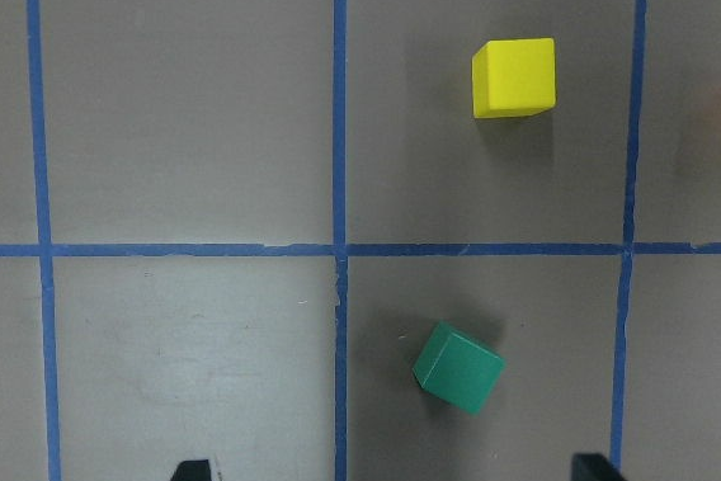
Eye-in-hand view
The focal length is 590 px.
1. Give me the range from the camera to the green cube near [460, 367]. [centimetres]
roughly 44.9 centimetres
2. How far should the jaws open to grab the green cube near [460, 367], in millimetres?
roughly 63 millimetres
